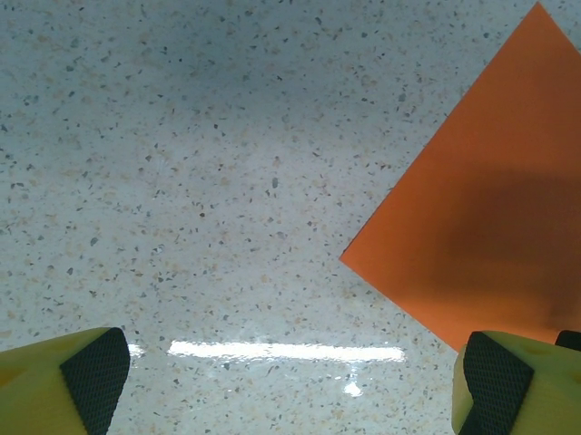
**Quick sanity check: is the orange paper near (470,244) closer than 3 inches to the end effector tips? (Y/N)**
N.

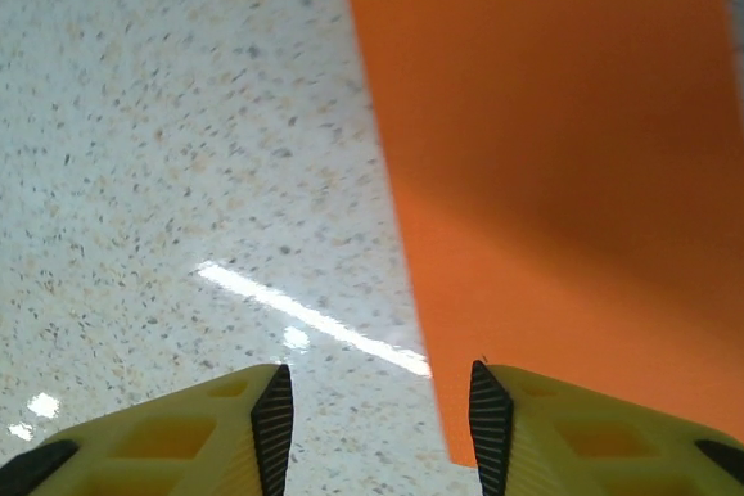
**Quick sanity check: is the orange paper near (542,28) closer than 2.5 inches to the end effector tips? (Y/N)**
N.

